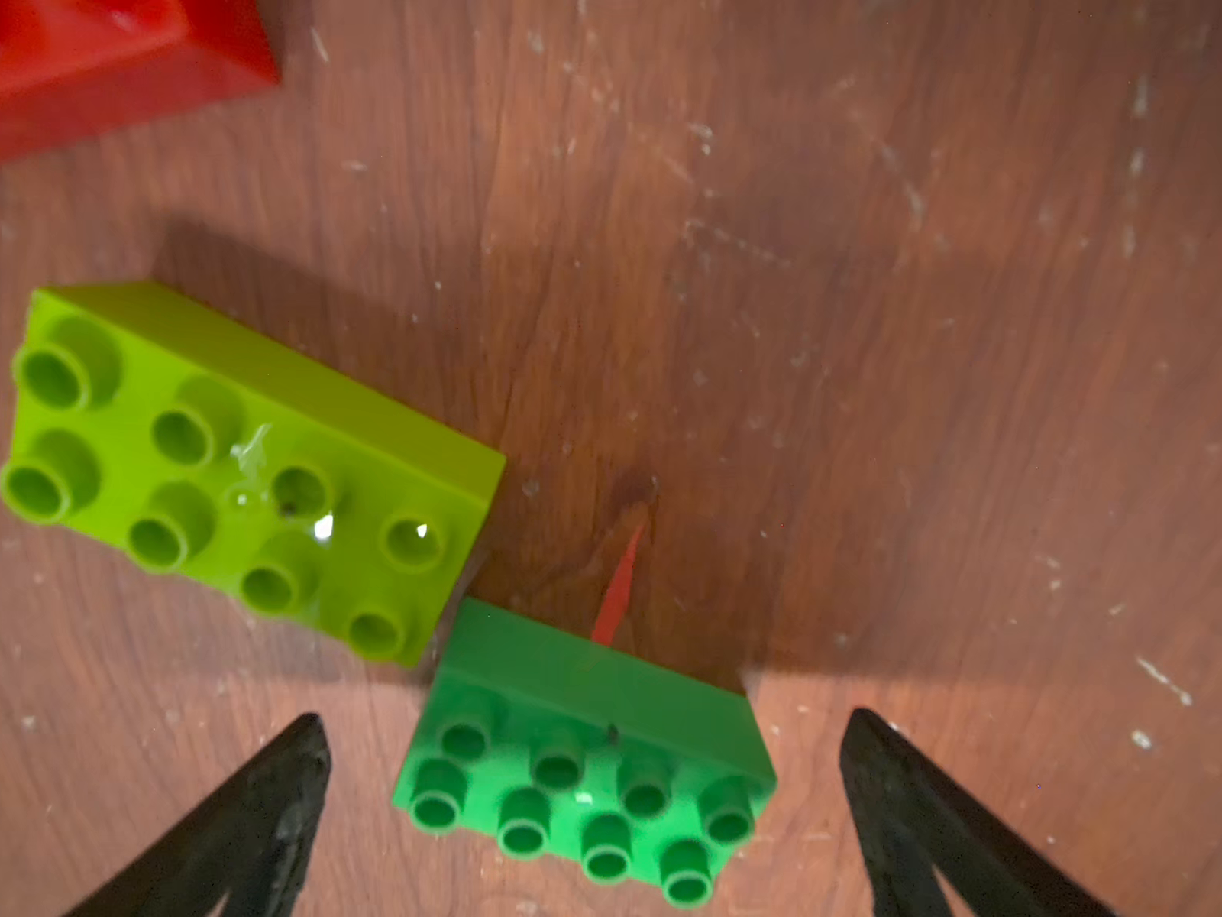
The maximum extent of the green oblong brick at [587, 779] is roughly 5.9 centimetres.
